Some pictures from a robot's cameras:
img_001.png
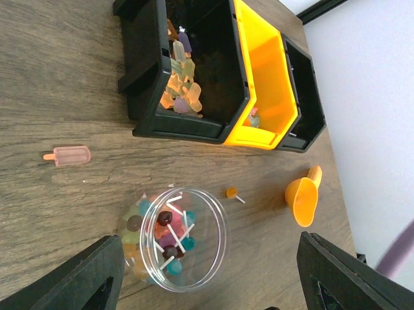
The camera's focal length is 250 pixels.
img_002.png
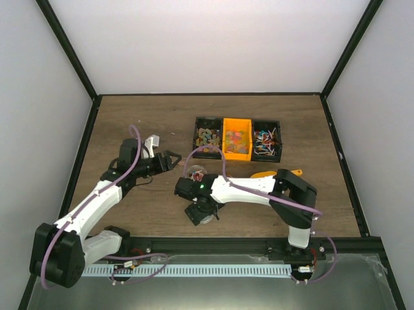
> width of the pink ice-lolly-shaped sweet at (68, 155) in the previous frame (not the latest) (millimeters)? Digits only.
15
